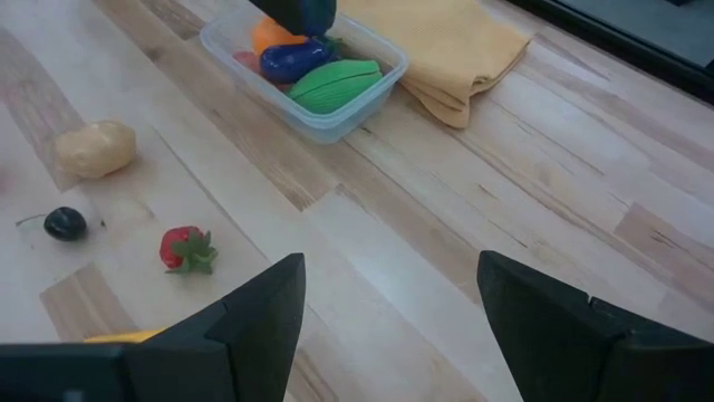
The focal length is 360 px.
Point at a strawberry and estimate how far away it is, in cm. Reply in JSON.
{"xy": [186, 252], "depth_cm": 24.7}
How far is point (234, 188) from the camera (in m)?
0.306
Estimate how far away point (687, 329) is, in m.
0.259
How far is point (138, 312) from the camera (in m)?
0.249
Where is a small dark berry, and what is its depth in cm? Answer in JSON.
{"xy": [65, 223], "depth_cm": 26.2}
